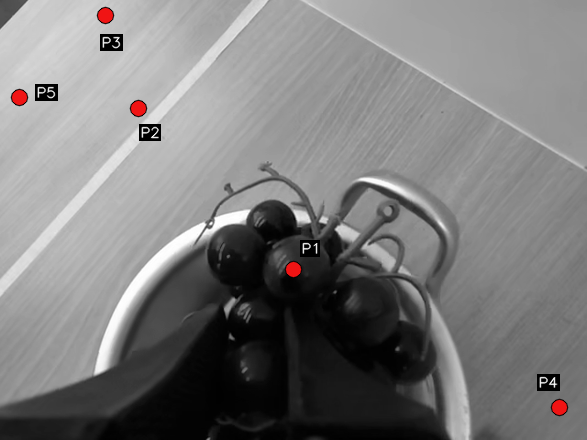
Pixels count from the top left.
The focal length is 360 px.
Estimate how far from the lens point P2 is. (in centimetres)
approximately 29.2 cm
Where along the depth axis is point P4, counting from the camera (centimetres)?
approximately 18.2 cm
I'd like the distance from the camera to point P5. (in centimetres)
approximately 32.7 cm
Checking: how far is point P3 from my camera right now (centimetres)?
approximately 32.7 cm
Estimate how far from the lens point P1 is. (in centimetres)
approximately 10.8 cm
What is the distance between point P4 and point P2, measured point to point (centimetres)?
approximately 34.6 cm
